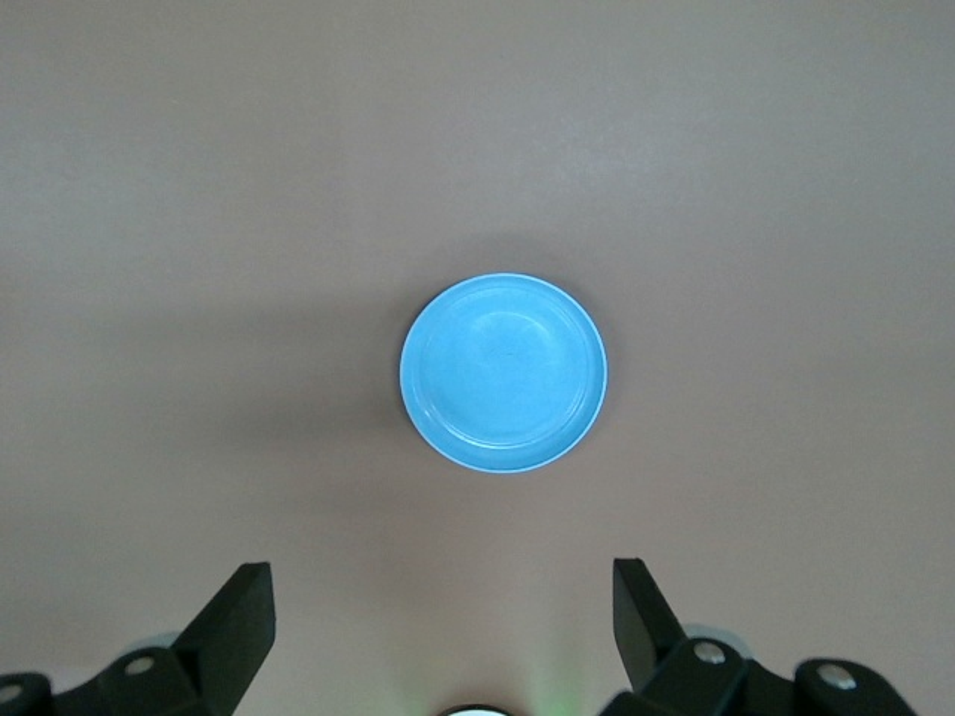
### How deep is the blue plate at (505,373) relative to the fingertips, in the gripper's pointing direction? Give it in meters. Return JSON.
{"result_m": 0.407}

### For alignment with the blue plate, what lateral step should the arm take? Give it in meters. Return JSON. Positive means right.
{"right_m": 0.038}

